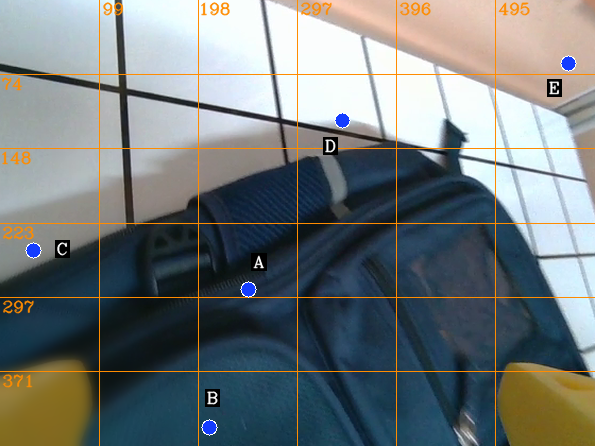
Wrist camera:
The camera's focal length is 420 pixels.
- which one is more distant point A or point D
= point D
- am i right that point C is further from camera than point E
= No.
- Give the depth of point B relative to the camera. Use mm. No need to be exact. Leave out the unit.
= 145
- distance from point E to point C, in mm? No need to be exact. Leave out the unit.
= 583
